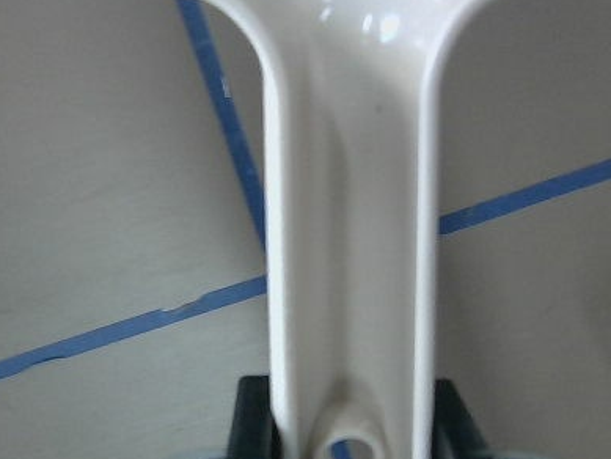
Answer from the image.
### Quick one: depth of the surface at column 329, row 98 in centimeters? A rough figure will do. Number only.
14

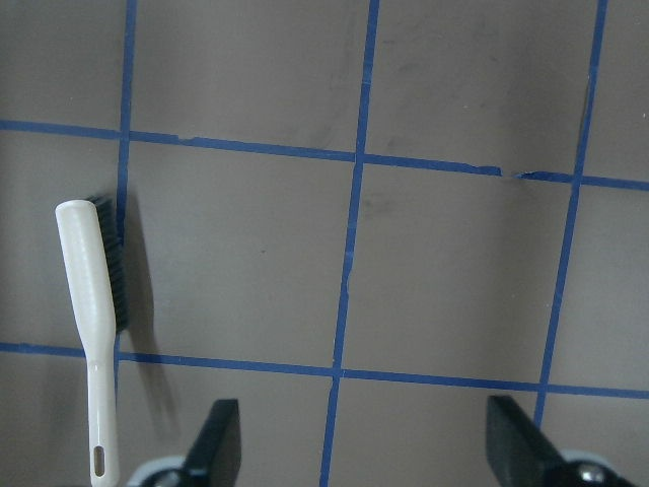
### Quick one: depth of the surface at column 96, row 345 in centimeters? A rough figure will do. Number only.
45

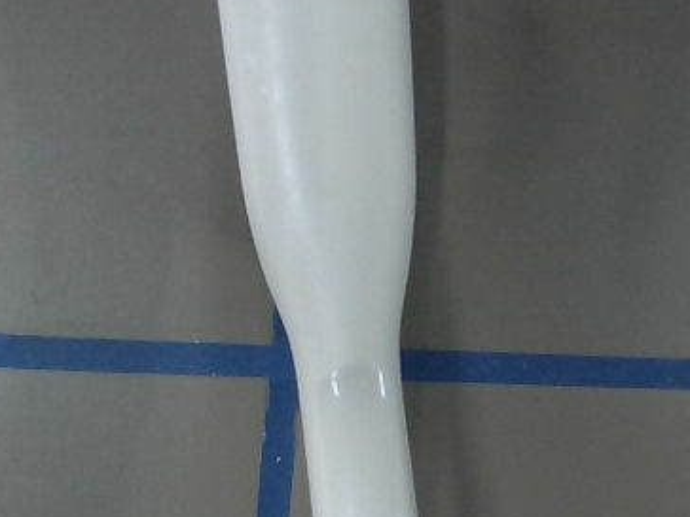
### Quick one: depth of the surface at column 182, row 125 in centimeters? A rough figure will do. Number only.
23

